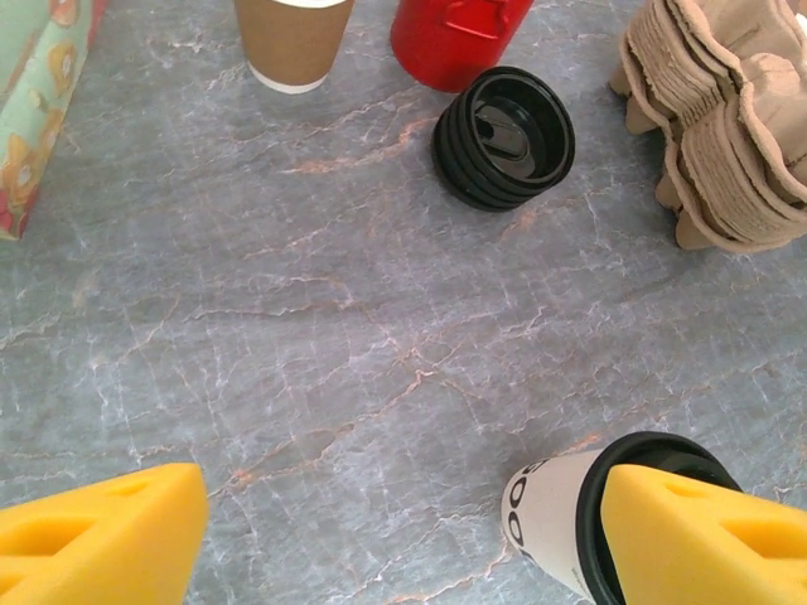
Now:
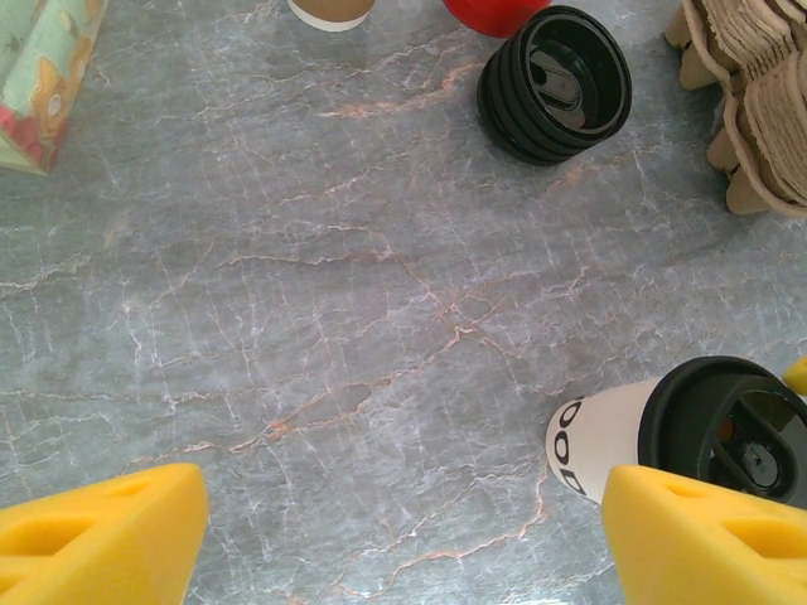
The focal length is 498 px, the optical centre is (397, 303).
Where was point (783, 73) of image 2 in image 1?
[712, 122]
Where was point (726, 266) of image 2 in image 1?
[680, 300]
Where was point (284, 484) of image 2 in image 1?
[249, 533]
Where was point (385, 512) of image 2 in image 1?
[350, 557]
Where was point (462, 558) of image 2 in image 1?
[428, 601]
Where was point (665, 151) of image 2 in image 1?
[615, 192]
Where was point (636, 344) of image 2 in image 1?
[594, 379]
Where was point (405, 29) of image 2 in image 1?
[362, 88]
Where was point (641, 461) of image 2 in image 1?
[583, 501]
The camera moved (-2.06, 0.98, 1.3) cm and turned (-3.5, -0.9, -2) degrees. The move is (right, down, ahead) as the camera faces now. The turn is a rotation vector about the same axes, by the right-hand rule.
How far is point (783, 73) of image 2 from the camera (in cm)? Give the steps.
In image 1: (712, 122)
Lens distortion: small
Without the rotation = (712, 122) rotated by (3.5, 0.9, 2) degrees = (738, 96)
Parallax in x = 738 - 783 = -45 px
Pixels from centre = 738 - 397 = 341 px
Depth = (focal length × move right - pixels from centre × move ahead) / parallax = (498 × (-2.06) - 341 × 1.3) / (-45) = (-1025.88 - 443.3) / (-45) = -1469.18 / (-45) = 32.6 cm
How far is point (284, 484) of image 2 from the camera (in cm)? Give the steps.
In image 1: (249, 533)
Lens distortion: small
Without the rotation = (249, 533) rotated by (3.5, 0.9, 2) degrees = (254, 491)
Parallax in x = 254 - 284 = -30 px
Pixels from centre = 254 - 397 = -143 px
Depth = (focal length × move right - pixels from centre × move ahead) / parallax = (498 × (-2.06) - (-143) × 1.3) / (-30) = (-1025.88 - (-185.9)) / (-30) = -839.98 / (-30) = 28.0 cm
